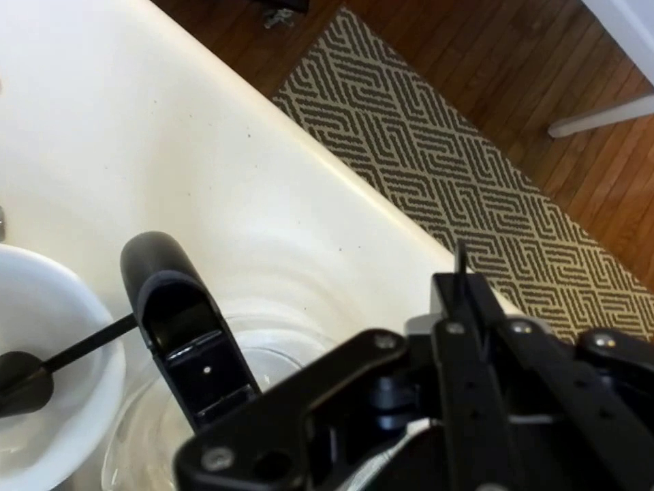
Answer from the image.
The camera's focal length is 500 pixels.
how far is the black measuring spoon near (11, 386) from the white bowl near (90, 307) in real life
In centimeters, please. 5.2
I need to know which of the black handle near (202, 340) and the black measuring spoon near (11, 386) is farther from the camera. black measuring spoon
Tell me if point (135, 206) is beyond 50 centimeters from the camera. No
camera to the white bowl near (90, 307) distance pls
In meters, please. 0.275
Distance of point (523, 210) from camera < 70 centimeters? No
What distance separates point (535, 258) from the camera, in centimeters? 153.8
